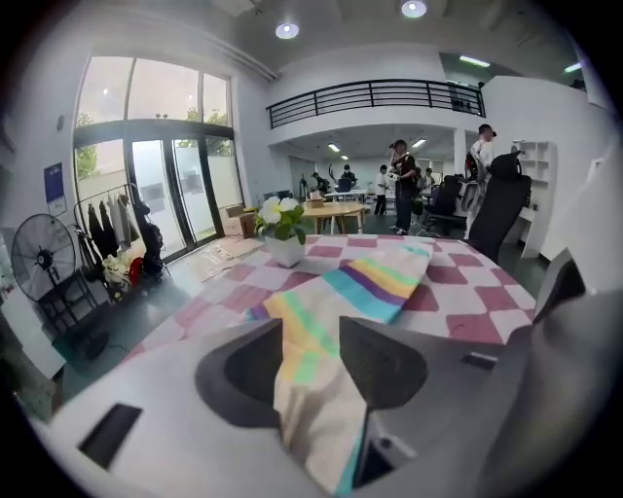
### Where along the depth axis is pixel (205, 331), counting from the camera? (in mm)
169

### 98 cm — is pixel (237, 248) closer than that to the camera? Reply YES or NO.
NO

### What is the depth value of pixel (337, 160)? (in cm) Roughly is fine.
593

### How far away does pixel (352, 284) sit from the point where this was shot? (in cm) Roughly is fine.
24

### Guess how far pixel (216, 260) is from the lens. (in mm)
2081

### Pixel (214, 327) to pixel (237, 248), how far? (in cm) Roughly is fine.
256

